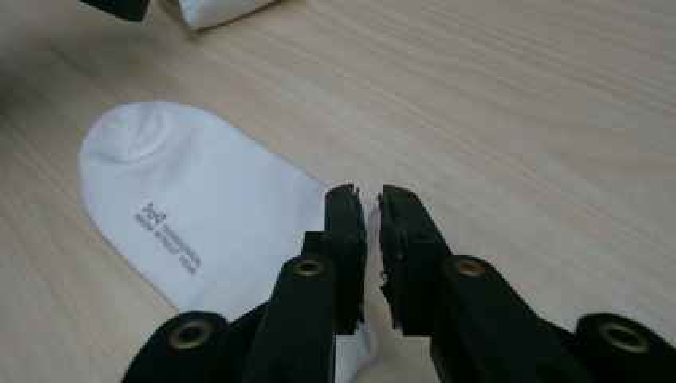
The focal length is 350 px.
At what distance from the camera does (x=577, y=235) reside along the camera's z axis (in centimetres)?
14.5

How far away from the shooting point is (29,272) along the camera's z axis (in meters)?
0.159

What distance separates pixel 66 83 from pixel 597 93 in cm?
30.8

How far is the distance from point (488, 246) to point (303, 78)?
13.2cm

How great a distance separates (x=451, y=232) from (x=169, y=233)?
12.7cm

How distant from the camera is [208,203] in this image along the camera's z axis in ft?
0.539

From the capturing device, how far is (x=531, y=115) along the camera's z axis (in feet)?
0.575

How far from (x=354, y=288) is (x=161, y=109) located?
16.9 cm

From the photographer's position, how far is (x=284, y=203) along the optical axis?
0.529ft

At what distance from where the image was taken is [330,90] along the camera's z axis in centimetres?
19.4

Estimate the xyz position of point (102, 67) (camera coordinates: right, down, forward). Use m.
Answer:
(-0.150, -0.079, 0.220)

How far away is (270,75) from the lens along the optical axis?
20.3 cm

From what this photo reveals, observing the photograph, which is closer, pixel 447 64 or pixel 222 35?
pixel 447 64

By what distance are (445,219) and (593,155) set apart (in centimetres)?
7.9

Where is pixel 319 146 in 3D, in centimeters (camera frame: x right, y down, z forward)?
(-0.9, -2.3, 17.7)

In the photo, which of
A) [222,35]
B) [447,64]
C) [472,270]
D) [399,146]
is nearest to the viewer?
[472,270]

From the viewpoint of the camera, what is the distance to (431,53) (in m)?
0.201

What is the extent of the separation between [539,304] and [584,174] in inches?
2.61

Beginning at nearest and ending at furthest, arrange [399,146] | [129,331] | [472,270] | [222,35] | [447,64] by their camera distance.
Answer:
[472,270], [129,331], [399,146], [447,64], [222,35]

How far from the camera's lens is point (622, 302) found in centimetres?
13.2

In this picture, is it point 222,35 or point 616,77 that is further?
point 222,35

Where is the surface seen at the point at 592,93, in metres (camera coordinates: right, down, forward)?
(0.133, -0.051, 0.179)
